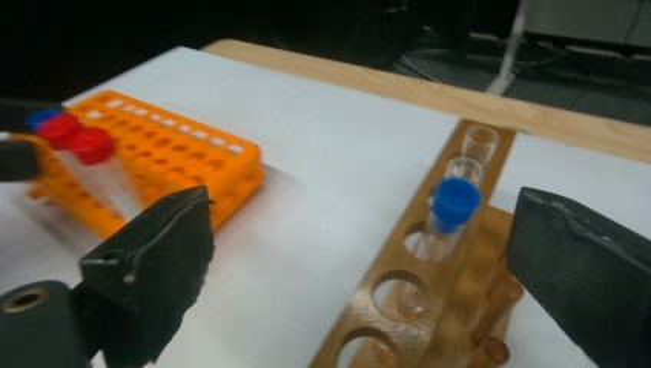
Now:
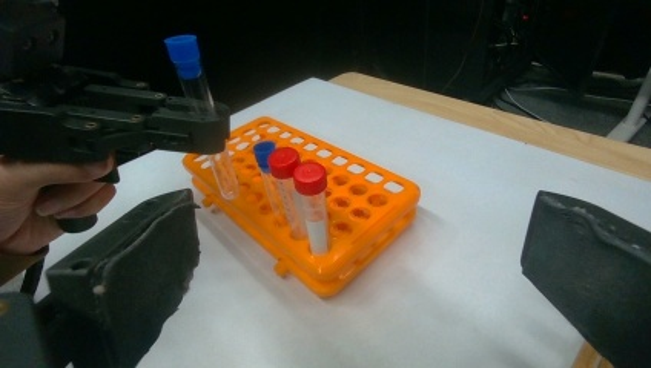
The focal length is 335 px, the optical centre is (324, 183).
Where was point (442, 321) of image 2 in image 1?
[284, 277]
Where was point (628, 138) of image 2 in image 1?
[502, 92]
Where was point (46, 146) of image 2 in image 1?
out of view
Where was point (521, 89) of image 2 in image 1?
[416, 53]
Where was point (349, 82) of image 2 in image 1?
[223, 49]
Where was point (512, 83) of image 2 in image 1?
[407, 47]
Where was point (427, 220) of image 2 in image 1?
[280, 180]
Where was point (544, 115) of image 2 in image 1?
[435, 76]
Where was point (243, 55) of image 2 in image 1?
[116, 28]
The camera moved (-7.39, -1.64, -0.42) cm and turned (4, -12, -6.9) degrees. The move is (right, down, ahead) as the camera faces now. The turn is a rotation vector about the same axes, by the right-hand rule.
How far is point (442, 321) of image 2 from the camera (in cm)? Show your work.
In image 1: (284, 277)
Lens distortion: small
With the camera's turn undone = (284, 277) rotated by (-4, 12, 6.9) degrees = (342, 301)
Disparity in x = 342 − 442 = -100 px
Pixels from centre = 342 − 324 = 18 px
Depth = (focal length × move right − pixels from centre × move ahead) / disparity = (335 × (-7.39) − 18 × (-0.42)) / (-100) = (-2475.65 − (-7.56)) / (-100) = -2468.09 / (-100) = 24.7 cm
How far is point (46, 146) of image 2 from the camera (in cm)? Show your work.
In image 1: out of view, so can't triangulate
Depth ≈ 17.5 cm
